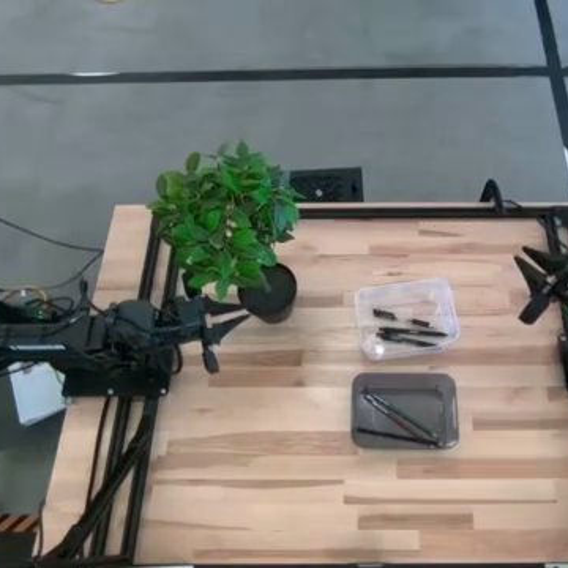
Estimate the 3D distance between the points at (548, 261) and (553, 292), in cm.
6.4
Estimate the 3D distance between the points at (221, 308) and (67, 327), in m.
0.256
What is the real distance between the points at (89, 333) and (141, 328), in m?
0.127
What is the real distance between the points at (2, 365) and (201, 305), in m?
0.375
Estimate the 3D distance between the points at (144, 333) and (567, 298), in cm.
70.2
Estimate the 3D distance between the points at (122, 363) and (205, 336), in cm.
16.7
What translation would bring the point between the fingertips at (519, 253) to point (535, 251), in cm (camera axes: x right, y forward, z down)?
2.5, -1.0, -0.2
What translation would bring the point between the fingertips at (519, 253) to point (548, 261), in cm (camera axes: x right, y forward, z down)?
4.7, -1.3, 1.5
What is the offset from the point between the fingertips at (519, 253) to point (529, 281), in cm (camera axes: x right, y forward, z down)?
1.2, -1.5, 5.2
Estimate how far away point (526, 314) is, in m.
0.857
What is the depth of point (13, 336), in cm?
83.9
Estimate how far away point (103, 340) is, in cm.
83.7
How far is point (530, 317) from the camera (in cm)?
85.2
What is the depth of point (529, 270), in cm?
88.5
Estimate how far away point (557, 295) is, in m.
0.868
